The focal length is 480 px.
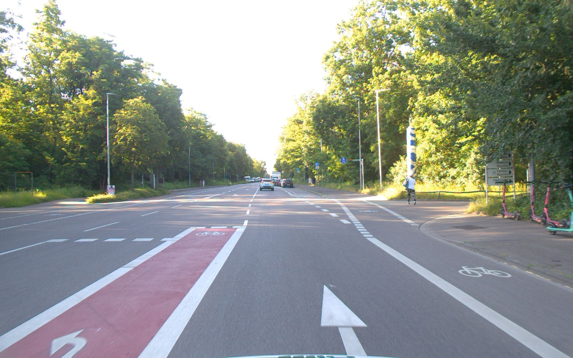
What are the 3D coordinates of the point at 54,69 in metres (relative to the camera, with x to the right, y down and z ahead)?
(-26.88, -11.48, 54.67)

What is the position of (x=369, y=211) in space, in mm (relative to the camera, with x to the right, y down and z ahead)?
(3398, 1465, 21040)

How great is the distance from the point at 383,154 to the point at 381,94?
17.5ft

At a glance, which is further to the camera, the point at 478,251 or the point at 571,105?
the point at 571,105

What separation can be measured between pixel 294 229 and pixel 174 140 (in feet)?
132

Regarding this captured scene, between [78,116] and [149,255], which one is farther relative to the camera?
[78,116]

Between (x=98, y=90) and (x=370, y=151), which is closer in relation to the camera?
(x=370, y=151)

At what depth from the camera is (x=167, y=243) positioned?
442 inches

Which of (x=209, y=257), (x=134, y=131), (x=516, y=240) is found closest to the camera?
(x=209, y=257)

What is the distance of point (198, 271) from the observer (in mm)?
7778

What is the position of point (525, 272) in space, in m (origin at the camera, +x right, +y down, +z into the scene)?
(3.85, 1.51, 7.93)

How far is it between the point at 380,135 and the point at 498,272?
3655 cm

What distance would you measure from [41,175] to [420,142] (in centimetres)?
4453

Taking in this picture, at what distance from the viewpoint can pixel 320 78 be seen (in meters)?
50.8

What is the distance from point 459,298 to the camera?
624cm

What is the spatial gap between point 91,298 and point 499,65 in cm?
1313

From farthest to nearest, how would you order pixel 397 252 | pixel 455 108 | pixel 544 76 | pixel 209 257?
1. pixel 455 108
2. pixel 544 76
3. pixel 397 252
4. pixel 209 257

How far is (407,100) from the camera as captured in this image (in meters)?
45.1

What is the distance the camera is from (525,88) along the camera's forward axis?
1348 centimetres

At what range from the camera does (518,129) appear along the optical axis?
51.5 ft

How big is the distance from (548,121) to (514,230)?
3289mm

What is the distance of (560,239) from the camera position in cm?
1069

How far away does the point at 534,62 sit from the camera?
12.1 meters
